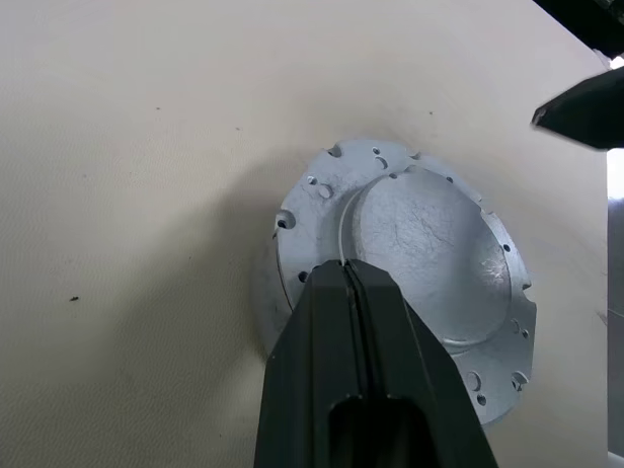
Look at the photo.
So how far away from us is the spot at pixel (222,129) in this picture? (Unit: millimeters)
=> It's roughly 156 mm from the lens.
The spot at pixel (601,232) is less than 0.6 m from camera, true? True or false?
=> true
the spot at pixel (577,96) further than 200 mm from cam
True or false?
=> false
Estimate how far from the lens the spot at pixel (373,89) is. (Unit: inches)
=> 8.7 in from the camera.
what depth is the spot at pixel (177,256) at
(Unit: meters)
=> 0.123 m.
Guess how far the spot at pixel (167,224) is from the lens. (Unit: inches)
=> Looks like 5.0 in.
